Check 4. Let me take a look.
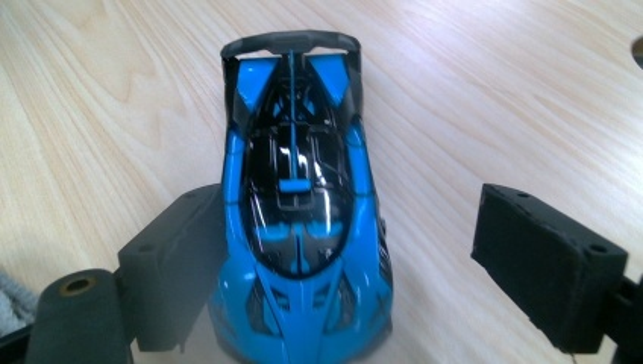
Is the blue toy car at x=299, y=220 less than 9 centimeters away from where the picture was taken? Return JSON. {"result": false}
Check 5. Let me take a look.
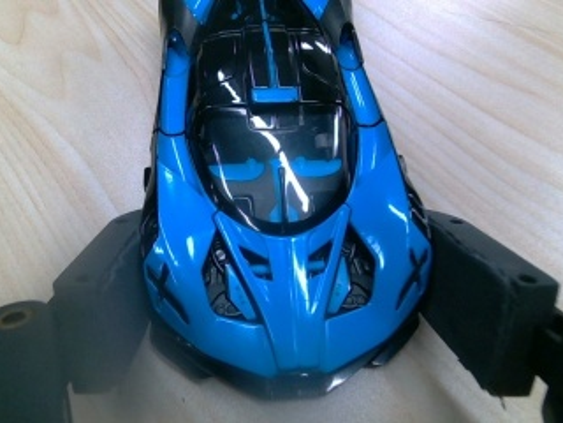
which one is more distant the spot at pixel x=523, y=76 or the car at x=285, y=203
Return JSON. {"result": "spot at pixel x=523, y=76"}
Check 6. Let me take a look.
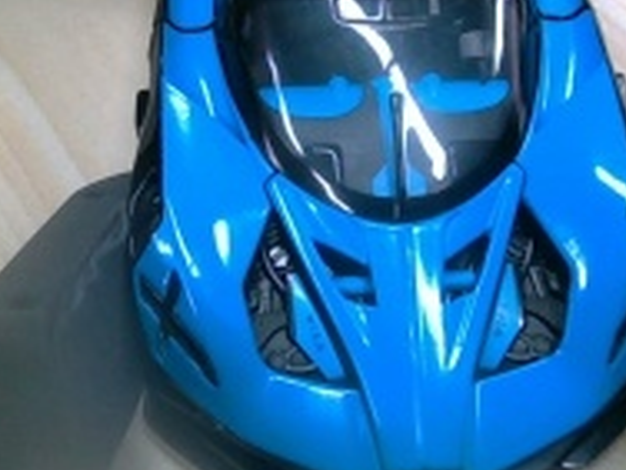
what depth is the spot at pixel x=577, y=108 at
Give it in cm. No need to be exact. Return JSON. {"result_cm": 8}
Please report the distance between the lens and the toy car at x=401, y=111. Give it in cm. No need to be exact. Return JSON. {"result_cm": 8}
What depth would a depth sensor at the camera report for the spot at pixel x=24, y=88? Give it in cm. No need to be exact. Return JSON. {"result_cm": 13}
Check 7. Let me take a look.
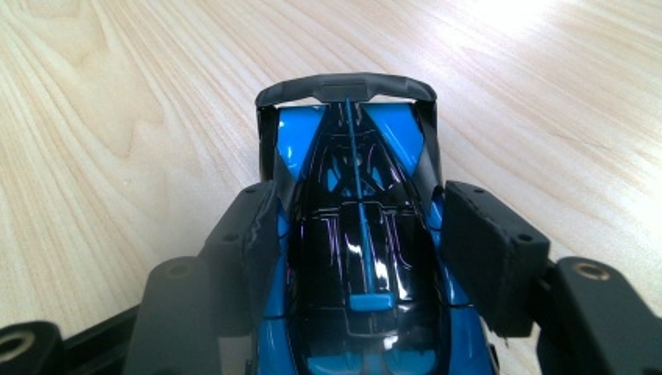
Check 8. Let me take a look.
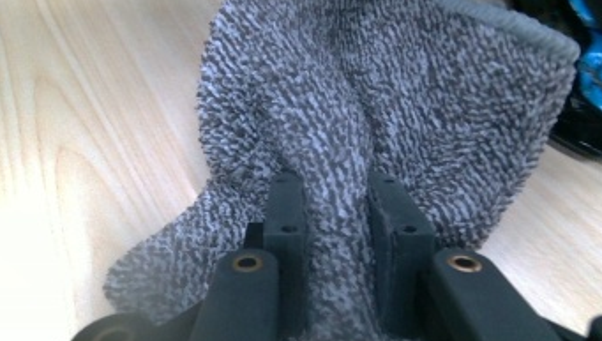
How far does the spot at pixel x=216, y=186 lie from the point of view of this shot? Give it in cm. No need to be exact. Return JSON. {"result_cm": 11}
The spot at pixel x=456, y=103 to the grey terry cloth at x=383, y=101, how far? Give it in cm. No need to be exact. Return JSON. {"result_cm": 2}
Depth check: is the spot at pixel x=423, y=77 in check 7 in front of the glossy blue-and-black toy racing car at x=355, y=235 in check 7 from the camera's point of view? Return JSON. {"result": false}
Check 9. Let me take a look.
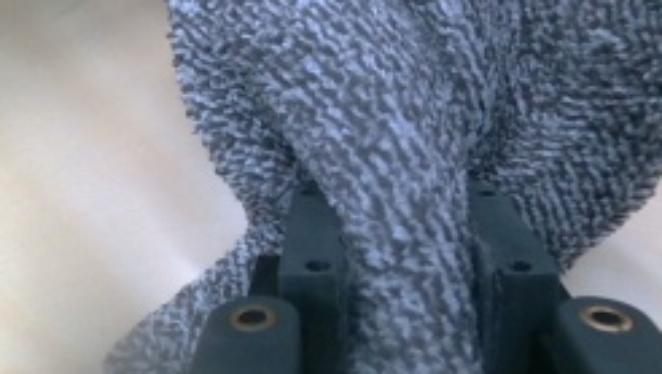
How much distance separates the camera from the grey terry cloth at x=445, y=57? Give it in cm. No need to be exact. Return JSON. {"result_cm": 11}
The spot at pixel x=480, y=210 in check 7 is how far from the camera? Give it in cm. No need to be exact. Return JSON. {"result_cm": 7}
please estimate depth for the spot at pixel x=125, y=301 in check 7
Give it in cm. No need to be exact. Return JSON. {"result_cm": 12}
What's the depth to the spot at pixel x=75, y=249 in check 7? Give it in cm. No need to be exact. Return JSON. {"result_cm": 13}
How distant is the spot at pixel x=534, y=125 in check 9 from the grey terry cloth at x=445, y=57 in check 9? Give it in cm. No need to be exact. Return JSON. {"result_cm": 2}
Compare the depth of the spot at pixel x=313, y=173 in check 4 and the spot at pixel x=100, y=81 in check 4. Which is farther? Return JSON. {"result": "spot at pixel x=100, y=81 in check 4"}
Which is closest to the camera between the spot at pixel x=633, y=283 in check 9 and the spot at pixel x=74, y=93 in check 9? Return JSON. {"result": "spot at pixel x=633, y=283 in check 9"}
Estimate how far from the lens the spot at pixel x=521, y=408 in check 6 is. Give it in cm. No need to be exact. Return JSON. {"result_cm": 7}
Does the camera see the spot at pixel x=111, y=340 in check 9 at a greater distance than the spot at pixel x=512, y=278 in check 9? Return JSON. {"result": true}
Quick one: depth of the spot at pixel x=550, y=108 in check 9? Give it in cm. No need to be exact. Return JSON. {"result_cm": 11}
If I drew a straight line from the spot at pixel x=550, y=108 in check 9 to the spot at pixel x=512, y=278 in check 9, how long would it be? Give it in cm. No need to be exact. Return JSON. {"result_cm": 5}
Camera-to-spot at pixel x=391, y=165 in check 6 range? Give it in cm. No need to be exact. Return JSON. {"result_cm": 8}
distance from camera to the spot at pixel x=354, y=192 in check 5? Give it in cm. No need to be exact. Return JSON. {"result_cm": 8}
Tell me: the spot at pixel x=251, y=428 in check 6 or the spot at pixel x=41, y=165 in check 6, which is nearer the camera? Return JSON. {"result": "spot at pixel x=251, y=428 in check 6"}
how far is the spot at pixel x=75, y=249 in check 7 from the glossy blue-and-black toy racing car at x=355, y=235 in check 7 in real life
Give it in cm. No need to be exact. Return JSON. {"result_cm": 11}
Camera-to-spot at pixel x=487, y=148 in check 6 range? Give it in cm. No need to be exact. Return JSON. {"result_cm": 8}
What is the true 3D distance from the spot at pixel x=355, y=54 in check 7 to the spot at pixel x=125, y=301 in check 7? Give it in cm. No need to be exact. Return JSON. {"result_cm": 16}
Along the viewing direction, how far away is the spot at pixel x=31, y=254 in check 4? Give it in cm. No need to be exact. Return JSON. {"result_cm": 14}
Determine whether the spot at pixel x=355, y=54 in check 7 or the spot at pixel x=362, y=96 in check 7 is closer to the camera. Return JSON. {"result": "spot at pixel x=362, y=96 in check 7"}
